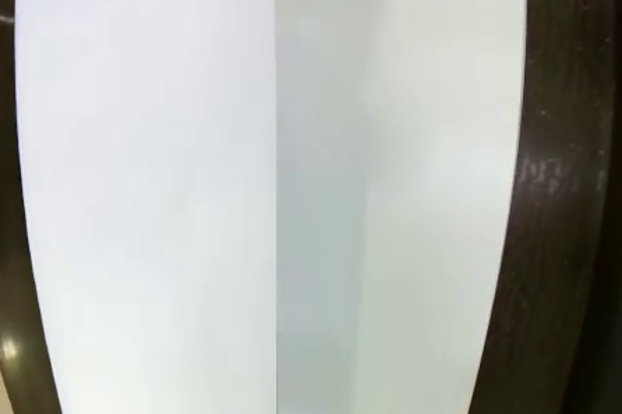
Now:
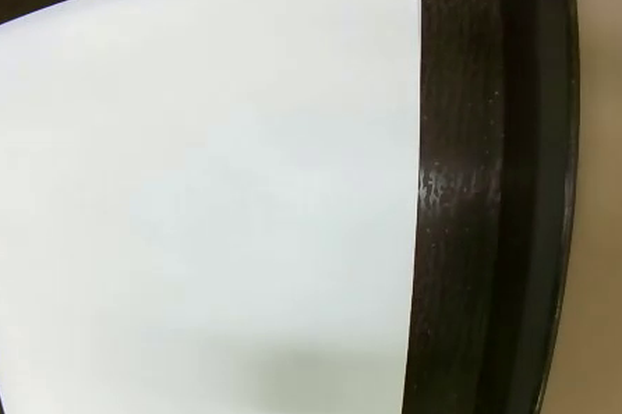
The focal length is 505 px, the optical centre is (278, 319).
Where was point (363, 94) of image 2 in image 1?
[457, 61]
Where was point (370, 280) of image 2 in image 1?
[453, 268]
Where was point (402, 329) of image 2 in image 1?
[484, 324]
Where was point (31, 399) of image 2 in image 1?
[81, 366]
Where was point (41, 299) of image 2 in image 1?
[96, 263]
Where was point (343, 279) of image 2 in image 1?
[424, 264]
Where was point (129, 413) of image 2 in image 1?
[182, 388]
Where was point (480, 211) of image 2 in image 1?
[579, 201]
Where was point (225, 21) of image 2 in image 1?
out of view
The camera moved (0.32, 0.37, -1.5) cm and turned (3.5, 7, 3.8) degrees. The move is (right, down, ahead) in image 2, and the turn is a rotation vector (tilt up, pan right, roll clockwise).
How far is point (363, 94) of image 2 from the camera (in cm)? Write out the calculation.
Same point in image 1: (457, 61)
Lens distortion: too large to triangulate
Depth ≈ 14.6 cm
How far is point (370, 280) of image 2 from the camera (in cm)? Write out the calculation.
Same point in image 1: (453, 268)
Lens distortion: too large to triangulate
Depth ≈ 16.6 cm
